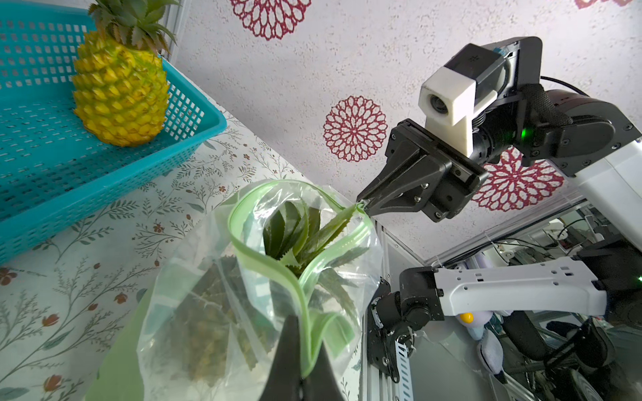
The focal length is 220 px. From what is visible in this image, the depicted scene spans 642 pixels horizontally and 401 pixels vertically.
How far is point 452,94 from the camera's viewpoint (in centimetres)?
16.4

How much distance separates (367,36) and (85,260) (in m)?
0.61

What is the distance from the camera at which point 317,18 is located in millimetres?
504

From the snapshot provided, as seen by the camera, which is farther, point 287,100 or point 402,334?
point 287,100

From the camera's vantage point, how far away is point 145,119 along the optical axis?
0.34 meters

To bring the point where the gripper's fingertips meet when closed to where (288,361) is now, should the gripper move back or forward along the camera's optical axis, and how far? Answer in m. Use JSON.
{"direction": "back", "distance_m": 0.027}

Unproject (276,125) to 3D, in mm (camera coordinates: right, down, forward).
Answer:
(-88, -203, 667)

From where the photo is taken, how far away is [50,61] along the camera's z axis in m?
0.33

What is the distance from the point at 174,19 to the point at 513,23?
733 millimetres

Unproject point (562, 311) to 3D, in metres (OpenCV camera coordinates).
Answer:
(0.382, 0.157, 0.333)

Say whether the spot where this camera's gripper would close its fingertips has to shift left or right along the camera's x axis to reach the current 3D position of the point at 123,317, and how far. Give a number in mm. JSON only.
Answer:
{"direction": "left", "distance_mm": 204}

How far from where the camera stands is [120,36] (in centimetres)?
27.3

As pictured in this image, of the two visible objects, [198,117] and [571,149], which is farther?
[198,117]

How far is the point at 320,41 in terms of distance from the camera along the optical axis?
1.728 feet

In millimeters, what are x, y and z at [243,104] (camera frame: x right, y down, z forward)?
(-183, -259, 661)

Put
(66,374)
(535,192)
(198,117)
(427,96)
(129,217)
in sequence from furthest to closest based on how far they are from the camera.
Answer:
(535,192) → (198,117) → (129,217) → (66,374) → (427,96)

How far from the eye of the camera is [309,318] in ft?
0.28

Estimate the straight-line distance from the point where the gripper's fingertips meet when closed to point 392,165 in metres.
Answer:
0.19

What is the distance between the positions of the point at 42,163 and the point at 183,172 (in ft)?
0.54

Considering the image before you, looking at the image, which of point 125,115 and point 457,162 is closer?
point 457,162

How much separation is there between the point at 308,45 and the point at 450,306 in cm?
59.0

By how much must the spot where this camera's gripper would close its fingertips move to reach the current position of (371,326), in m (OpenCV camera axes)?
(0.133, 0.189, 0.353)

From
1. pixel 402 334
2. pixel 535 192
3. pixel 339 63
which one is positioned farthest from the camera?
pixel 535 192

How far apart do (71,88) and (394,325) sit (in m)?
0.70

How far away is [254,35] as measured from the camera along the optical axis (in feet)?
1.84

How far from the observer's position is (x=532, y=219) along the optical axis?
0.60 m

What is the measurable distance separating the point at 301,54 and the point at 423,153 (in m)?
0.46
